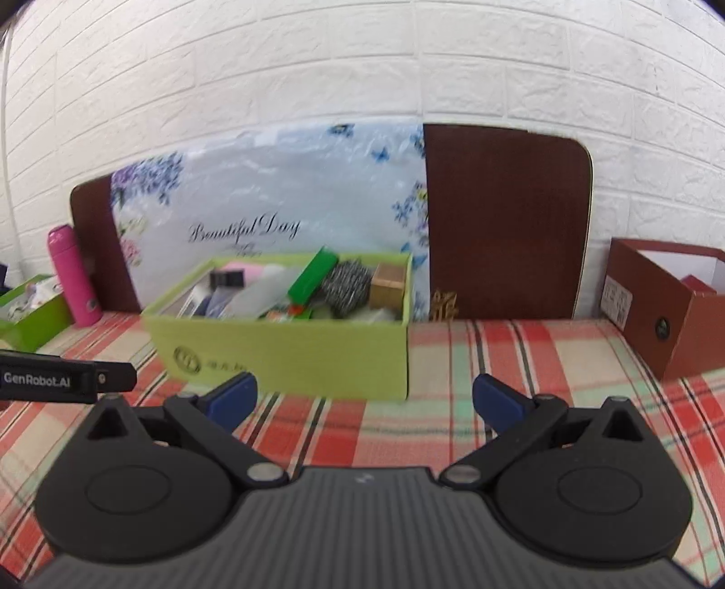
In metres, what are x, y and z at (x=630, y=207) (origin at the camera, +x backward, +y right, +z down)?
(-0.351, 0.373, -0.120)

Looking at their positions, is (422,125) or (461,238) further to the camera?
(461,238)

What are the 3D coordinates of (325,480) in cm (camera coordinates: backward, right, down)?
(-5.5, -0.7, 3.4)

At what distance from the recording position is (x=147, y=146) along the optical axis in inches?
16.05

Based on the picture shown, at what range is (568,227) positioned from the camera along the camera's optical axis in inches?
14.10

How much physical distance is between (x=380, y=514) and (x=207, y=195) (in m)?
0.448

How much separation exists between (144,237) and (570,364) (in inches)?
23.81

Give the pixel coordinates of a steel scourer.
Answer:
(346, 287)

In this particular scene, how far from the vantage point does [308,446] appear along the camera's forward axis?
0.262 m

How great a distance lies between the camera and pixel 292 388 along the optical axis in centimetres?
31.2

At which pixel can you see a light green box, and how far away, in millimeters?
[290,357], 293 millimeters

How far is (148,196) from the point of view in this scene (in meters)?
0.414

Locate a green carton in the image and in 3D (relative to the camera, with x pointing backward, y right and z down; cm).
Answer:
(313, 274), at (-32.2, -4.8, -1.8)

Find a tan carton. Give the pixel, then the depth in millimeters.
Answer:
[388, 285], 312 millimeters

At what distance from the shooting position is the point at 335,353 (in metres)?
0.282

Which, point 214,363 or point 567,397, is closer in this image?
point 567,397

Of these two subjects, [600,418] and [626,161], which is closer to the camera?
[600,418]

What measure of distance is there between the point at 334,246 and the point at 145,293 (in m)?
0.352

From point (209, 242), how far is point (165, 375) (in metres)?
0.193

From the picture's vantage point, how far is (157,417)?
0.074 metres

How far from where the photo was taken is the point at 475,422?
272 mm

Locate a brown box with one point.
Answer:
[661, 301]
